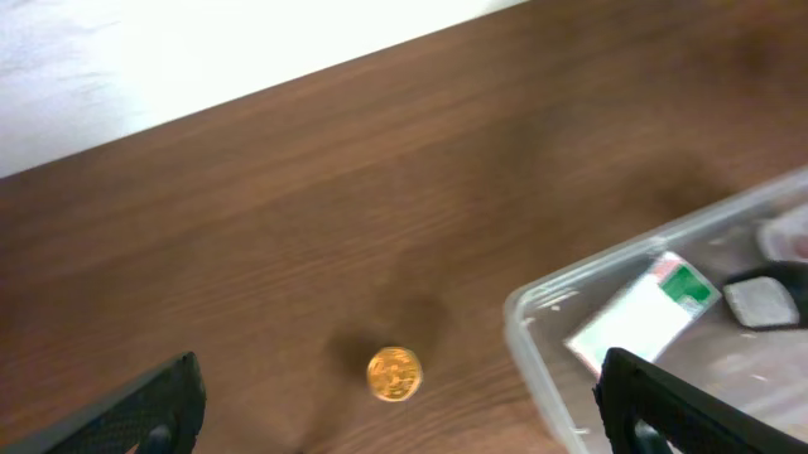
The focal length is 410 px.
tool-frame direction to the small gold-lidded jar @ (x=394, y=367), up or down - down
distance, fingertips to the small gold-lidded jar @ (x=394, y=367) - 23.6 centimeters
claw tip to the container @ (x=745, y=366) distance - 39.3 centimeters
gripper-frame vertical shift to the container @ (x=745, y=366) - 18.6 centimeters down
